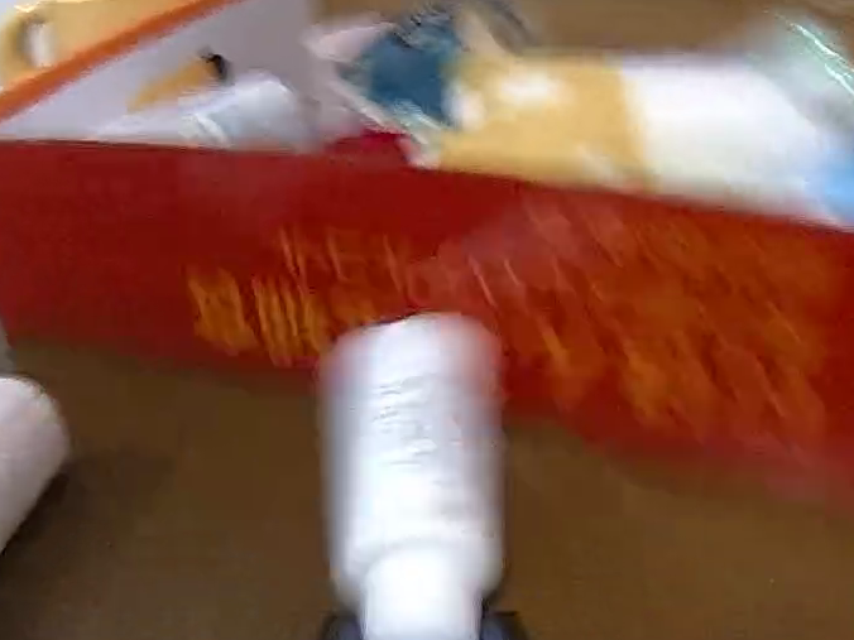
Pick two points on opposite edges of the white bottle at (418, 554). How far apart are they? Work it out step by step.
True size ≈ 2.7 cm
Opposite edges: (330, 557), (502, 553)
Size in the image = √((502 − 330)² + (557 − 553)²) = 172 px
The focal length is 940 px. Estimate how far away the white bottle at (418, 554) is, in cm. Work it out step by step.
Distance from the camera = focal length × true size / size in the image = 940 × 2.7 / 172 = 14.8 cm
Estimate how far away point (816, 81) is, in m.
0.249
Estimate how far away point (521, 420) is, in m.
0.225
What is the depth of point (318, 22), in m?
0.414
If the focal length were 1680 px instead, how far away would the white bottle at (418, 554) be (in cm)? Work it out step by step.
Distance from the camera = focal length × true size / size in the image = 1680 × 2.7 / 172 = 26.4 cm
